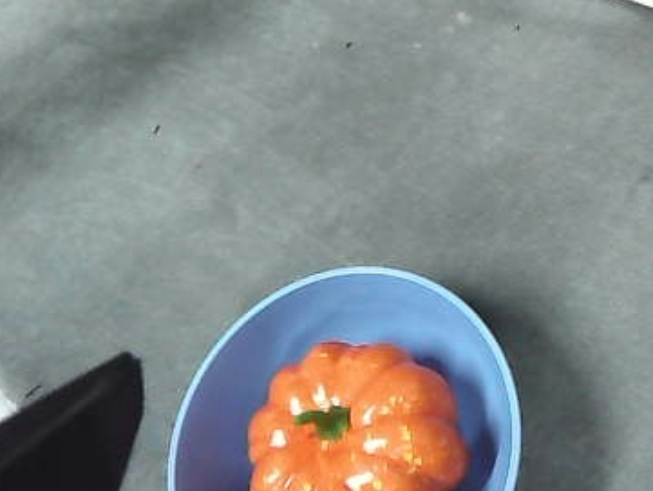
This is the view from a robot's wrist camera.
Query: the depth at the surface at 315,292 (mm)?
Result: 346mm
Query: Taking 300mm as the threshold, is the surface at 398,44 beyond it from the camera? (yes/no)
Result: yes
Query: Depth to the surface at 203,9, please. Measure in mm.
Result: 523mm
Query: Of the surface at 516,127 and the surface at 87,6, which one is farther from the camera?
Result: the surface at 87,6
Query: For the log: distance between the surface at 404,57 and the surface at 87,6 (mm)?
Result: 242mm
